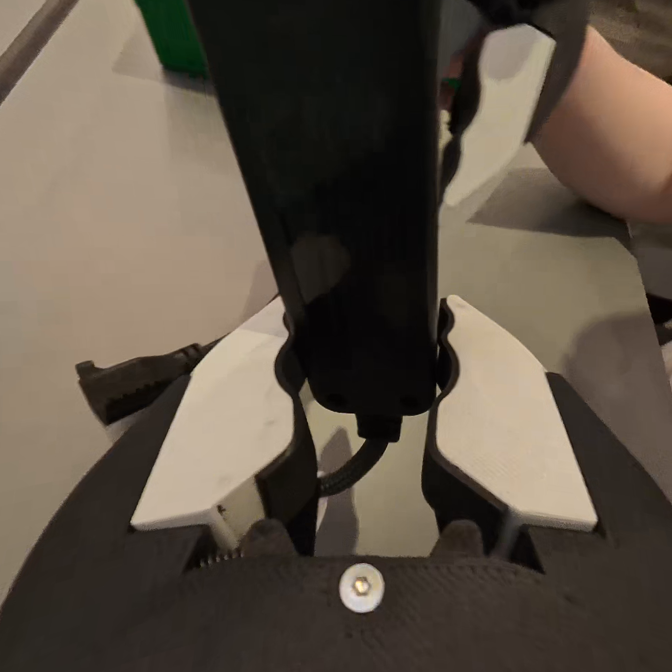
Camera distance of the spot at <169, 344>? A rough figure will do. It's about 27 centimeters away.
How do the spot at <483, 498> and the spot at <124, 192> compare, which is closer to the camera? Should be the spot at <483, 498>.
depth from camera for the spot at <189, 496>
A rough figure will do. 7 centimeters.
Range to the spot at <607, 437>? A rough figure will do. I'd say 7 centimeters.
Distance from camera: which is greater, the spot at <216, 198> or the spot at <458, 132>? the spot at <216, 198>
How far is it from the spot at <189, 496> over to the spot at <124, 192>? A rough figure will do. Close to 31 centimeters.
